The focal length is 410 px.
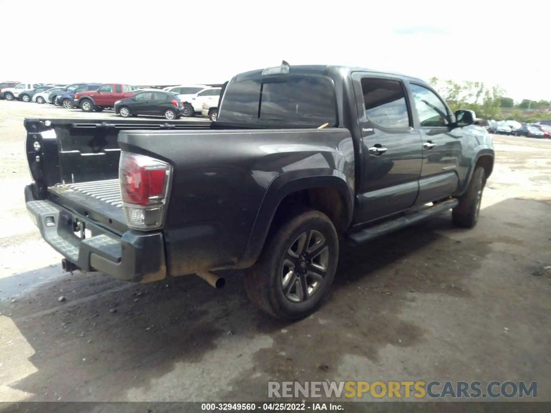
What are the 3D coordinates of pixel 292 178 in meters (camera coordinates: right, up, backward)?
(0.12, 0.19, -2.84)

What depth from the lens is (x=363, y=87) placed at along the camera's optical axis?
362 cm

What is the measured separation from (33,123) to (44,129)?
0.09 metres

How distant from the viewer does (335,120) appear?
3.46 m

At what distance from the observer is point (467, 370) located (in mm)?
2715

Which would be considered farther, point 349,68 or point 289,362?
point 349,68

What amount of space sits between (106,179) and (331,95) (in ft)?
7.38

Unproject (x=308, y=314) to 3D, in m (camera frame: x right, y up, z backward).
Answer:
(0.27, -0.88, -3.33)

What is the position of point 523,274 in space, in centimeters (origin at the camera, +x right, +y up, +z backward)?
(259, -71, -426)

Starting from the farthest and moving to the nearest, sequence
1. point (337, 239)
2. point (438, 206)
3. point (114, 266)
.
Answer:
1. point (438, 206)
2. point (337, 239)
3. point (114, 266)

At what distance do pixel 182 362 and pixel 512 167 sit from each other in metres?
12.5

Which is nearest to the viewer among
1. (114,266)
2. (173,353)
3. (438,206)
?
(114,266)

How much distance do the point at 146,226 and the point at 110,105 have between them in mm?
25368

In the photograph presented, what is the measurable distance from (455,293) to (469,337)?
75cm

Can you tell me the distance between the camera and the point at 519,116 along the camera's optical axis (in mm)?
72500

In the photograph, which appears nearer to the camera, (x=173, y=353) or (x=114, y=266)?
(x=114, y=266)

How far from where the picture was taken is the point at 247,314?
3395 mm

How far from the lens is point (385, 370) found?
270 cm

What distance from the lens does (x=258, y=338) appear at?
3.04 metres

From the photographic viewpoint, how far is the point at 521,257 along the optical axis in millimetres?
4742

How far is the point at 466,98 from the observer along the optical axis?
70.4 m

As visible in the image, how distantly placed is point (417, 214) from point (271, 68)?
2228 mm
